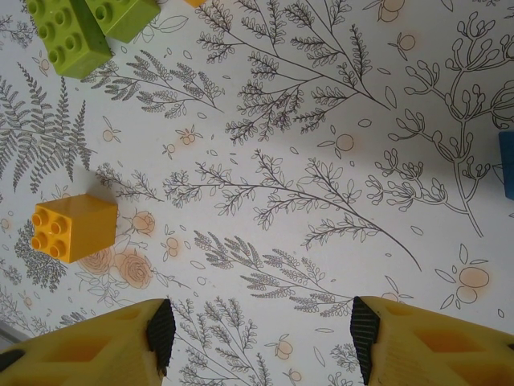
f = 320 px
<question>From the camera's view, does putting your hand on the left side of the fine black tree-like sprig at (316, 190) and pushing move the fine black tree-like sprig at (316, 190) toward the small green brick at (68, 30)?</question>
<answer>No.</answer>
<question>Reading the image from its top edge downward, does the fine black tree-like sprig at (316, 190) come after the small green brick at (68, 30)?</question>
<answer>Yes.</answer>
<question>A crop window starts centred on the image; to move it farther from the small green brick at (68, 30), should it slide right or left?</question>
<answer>Right.</answer>
